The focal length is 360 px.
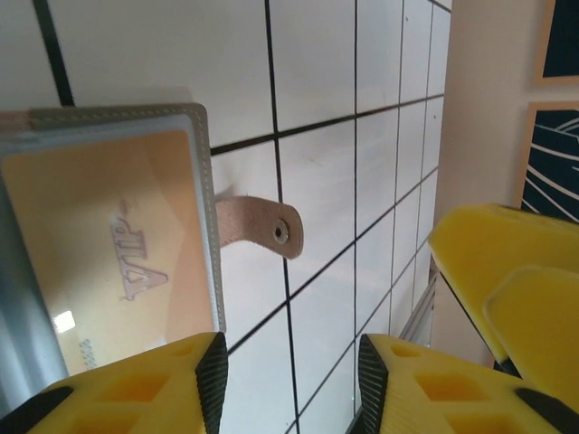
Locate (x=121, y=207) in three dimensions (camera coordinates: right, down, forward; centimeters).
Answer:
(-5.0, -0.3, 10.7)

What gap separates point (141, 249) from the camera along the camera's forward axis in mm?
115

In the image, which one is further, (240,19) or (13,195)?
(240,19)

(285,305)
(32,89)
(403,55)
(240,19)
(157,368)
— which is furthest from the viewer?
(403,55)

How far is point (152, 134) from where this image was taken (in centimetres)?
11.2

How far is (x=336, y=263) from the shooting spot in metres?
0.272

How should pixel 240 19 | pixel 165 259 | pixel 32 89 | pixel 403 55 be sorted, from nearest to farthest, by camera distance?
pixel 32 89
pixel 165 259
pixel 240 19
pixel 403 55

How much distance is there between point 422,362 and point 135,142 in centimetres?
9.7

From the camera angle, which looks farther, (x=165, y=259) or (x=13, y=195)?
(x=165, y=259)

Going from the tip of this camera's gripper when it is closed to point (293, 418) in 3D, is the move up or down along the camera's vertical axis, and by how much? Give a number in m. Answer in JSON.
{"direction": "down", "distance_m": 0.106}

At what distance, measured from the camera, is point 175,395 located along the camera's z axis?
0.202 ft

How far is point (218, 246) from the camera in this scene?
0.153m

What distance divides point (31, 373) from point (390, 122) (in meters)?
0.308

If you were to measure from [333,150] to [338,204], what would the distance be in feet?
0.135

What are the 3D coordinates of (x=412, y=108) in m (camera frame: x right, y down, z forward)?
(0.130, -0.116, 0.372)

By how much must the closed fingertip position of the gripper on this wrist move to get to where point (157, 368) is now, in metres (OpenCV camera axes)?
(-0.027, -0.004, -0.023)

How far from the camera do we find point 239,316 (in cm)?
18.2

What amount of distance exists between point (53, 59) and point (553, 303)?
0.439ft

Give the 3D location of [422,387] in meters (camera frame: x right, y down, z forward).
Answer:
(0.025, 0.032, 0.067)

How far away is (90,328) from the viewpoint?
0.105 meters

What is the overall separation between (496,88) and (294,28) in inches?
17.12

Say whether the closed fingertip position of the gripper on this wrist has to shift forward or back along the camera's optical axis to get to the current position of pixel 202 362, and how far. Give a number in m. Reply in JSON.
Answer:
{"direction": "back", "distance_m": 0.019}

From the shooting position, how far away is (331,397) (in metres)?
0.303

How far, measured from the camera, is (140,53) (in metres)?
0.117

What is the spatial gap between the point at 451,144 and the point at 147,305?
53.9cm

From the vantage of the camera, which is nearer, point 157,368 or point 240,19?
point 157,368

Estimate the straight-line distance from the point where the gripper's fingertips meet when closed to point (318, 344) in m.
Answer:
0.185
